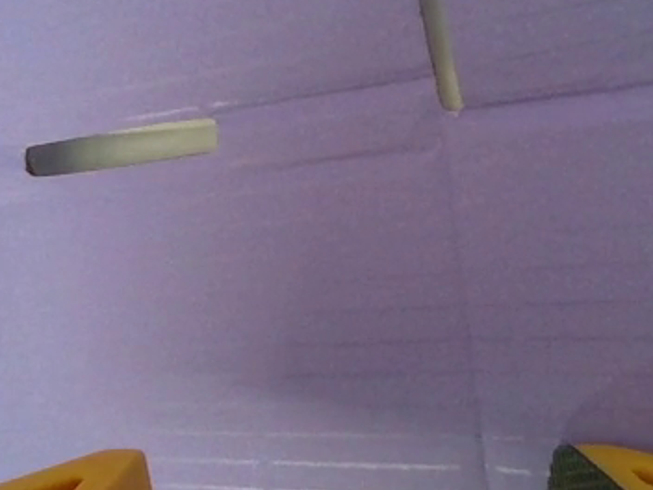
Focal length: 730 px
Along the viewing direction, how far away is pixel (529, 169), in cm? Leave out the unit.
8.1
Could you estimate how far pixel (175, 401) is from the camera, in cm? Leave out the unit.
11.2
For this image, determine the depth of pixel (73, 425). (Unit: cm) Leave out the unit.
12.4
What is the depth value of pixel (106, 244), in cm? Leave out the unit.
11.2
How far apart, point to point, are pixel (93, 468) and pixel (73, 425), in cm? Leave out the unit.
3.9
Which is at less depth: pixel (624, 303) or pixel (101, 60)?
pixel (624, 303)
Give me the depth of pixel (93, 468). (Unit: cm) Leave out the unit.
8.8
